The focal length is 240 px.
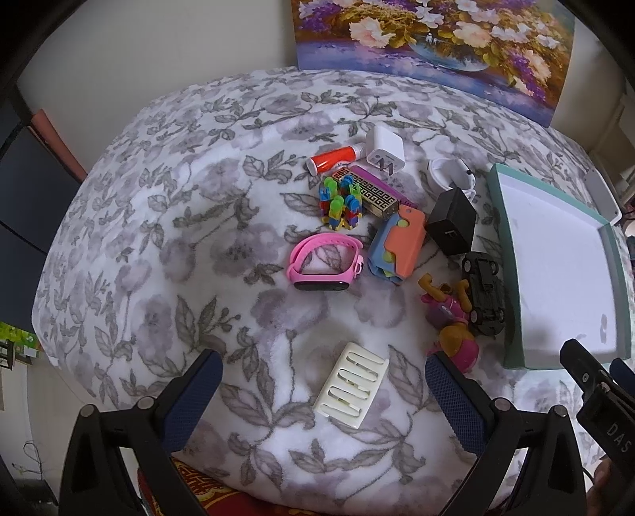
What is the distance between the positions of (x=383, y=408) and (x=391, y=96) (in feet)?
1.413

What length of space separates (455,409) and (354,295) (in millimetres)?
135

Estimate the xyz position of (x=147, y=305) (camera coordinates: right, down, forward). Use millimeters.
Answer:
(-187, 29, 213)

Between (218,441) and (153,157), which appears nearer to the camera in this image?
(218,441)

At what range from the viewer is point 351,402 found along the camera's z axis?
0.147m

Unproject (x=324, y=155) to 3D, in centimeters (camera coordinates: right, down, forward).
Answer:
(0.3, -12.9, 23.2)

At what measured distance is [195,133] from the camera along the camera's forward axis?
31.7 centimetres

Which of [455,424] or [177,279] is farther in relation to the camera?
[177,279]

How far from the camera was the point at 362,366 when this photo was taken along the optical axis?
161 mm

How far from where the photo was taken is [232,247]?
0.228 m

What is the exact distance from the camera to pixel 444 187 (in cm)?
21.6

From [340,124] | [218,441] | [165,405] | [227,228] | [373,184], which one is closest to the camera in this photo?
[165,405]

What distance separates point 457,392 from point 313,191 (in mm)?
224

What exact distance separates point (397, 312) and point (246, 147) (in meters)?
0.274

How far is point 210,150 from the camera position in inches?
10.85

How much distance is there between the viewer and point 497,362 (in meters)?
0.168

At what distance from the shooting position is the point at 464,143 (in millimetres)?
255

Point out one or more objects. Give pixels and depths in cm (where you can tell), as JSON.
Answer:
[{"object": "black adapter", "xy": [453, 227], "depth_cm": 17.7}, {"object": "orange-and-blue toy", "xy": [399, 247], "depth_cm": 19.3}, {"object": "floral-covered bench", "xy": [166, 246], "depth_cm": 23.6}, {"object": "cream slotted soap dish", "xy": [351, 384]}, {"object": "teal tray", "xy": [504, 254], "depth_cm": 19.1}, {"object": "pink watch", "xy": [324, 267], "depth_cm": 21.3}]
